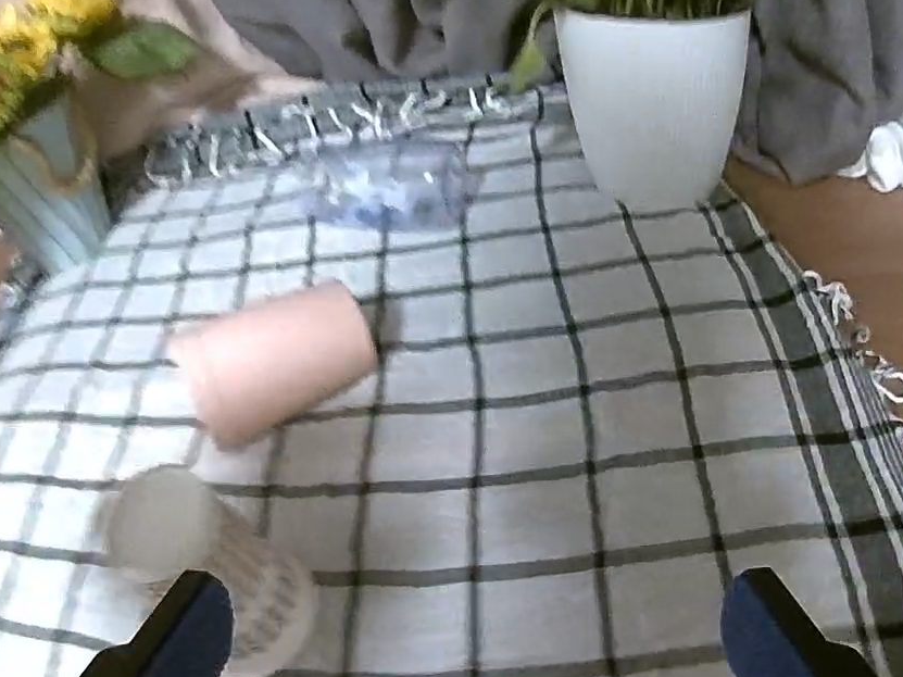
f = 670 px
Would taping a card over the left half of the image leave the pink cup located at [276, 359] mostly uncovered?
no
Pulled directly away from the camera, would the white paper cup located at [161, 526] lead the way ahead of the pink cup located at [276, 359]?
no
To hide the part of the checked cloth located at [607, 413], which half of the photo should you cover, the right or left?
right
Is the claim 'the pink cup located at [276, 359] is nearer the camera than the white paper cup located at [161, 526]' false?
yes
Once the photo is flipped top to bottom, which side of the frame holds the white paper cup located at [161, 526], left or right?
left
